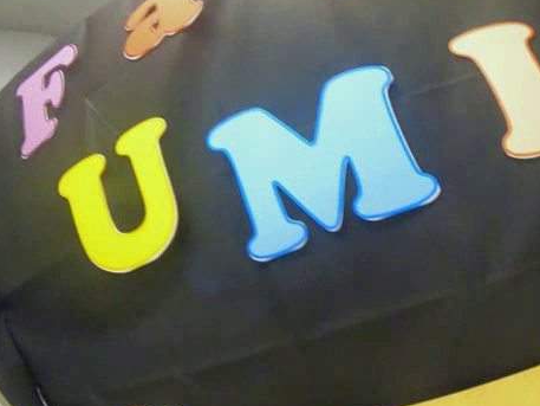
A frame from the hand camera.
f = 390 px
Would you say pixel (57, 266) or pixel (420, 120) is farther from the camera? pixel (57, 266)
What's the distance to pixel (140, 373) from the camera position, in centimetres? 74
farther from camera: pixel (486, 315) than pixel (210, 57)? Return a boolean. False
